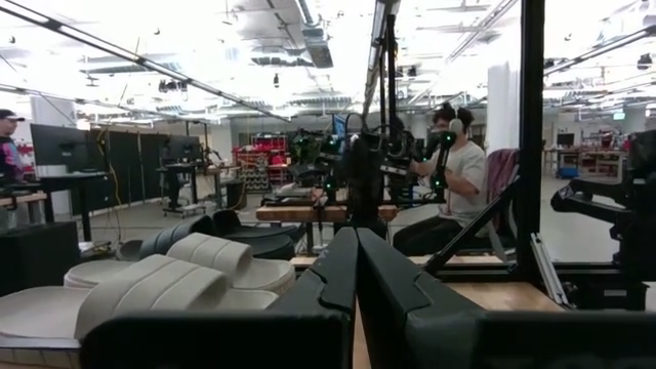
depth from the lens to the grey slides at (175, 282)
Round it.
The grey slides at (175, 282) sits about 11 in away.
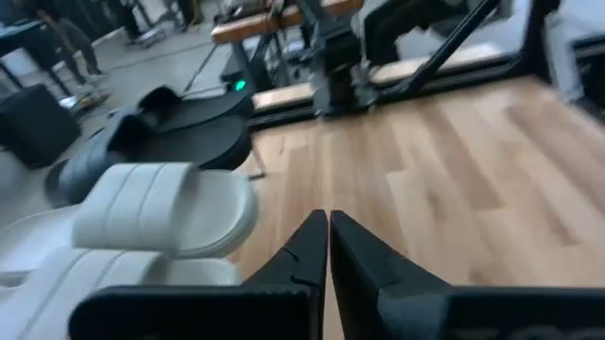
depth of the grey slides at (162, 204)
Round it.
The grey slides at (162, 204) sits about 9 in away.
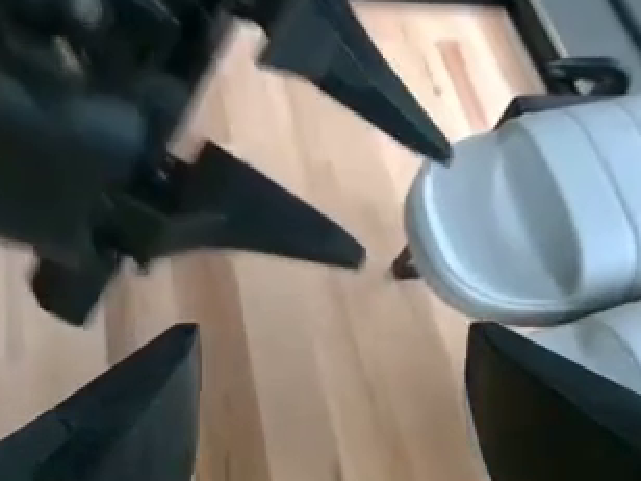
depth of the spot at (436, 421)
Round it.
The spot at (436, 421) sits about 17 in away.
